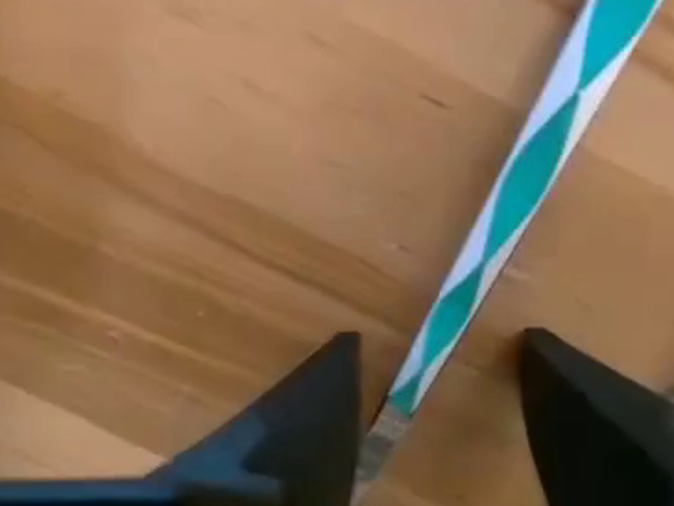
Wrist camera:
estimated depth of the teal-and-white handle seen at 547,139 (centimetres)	9.1
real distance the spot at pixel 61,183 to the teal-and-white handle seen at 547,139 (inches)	3.2
